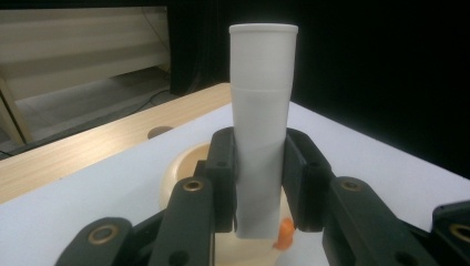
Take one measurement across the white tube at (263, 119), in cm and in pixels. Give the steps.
Real span ≈ 8.3 cm
Opposite edges: (263, 23), (263, 237)
Apparent span = 237 - 23 = 214 px
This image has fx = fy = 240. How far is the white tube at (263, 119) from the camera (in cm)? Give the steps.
Depth = focal length · real span / apparent span = 240 · 8.3 / 214 = 9.3 cm
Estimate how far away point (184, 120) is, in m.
0.434
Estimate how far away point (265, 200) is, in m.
0.096
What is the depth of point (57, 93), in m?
1.593
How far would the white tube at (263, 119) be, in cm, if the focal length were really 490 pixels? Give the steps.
Depth = focal length · real span / apparent span = 490 · 8.3 / 214 = 19.0 cm
